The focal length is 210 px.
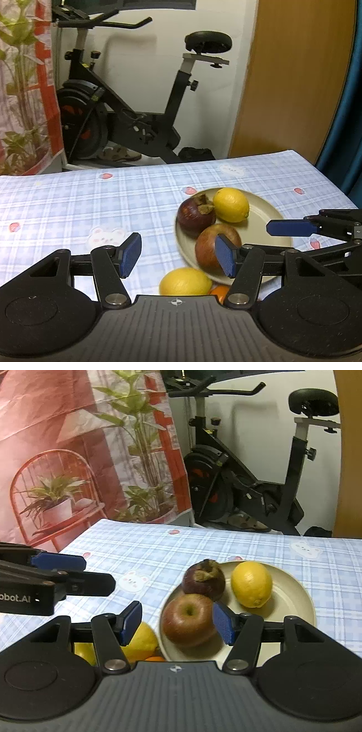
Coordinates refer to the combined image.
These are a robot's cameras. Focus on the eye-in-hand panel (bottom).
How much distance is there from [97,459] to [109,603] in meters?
0.736

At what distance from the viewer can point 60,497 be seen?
764 millimetres

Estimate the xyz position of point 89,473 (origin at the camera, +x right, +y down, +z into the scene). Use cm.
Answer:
(-40.0, -34.4, 80.7)

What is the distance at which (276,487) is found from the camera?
0.856 m

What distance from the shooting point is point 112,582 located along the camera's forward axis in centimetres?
15.9

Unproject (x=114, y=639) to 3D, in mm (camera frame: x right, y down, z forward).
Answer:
(-26, 34, 73)

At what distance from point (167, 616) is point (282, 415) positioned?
1.112 metres

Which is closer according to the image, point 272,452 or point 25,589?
point 25,589

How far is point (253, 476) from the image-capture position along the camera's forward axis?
0.900 meters

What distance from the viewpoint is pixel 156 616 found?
0.920ft

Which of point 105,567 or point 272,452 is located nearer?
point 105,567

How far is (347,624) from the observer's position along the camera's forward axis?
189 mm

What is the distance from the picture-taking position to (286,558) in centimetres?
32.0

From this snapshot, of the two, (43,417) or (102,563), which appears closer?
(102,563)

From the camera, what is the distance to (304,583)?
0.266m

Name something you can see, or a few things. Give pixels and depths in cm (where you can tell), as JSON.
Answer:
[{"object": "lemon", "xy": [251, 583], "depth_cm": 22.8}, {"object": "apple", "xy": [188, 618], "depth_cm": 20.3}, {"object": "orange fruit", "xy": [153, 658]}, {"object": "mangosteen", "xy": [204, 579], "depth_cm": 24.5}]

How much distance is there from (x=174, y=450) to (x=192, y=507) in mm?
423

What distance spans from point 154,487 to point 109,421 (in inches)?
16.22
